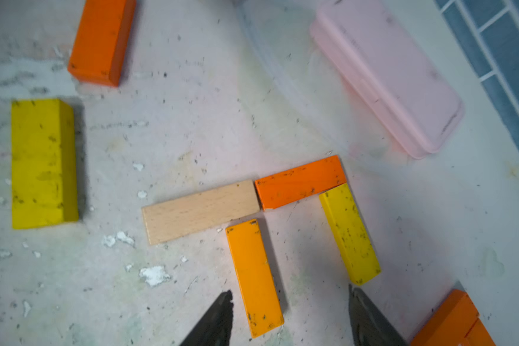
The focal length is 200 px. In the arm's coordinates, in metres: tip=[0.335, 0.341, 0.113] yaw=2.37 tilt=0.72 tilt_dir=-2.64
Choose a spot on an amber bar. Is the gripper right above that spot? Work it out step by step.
Amber bar: at (255, 276)
Going straight down, the gripper lands at: (264, 268)
Gap right in the picture ≈ -0.007 m
Gap up in the picture ≈ -0.006 m
Picture right, in the arm's axes = (cos(yaw), sin(yaw)) = (cos(2.37), sin(2.37)) = (-0.717, 0.697)
Picture up, in the arm's axes = (-sin(yaw), cos(yaw)) = (-0.697, -0.717)
Move = gap right · picture right + gap up · picture up = -0.007 · (-0.717, 0.697) + (-0.006) · (-0.697, -0.717) = (0.009, -0.001) m
Goal = tip + move = (0.335, 0.341) + (0.009, -0.001) = (0.344, 0.340) m
Distance to move = √(0.009² + (-0.001)²) = 0.009 m
Lined up (within 0.02 m)? 0.009 < 0.02, so yes
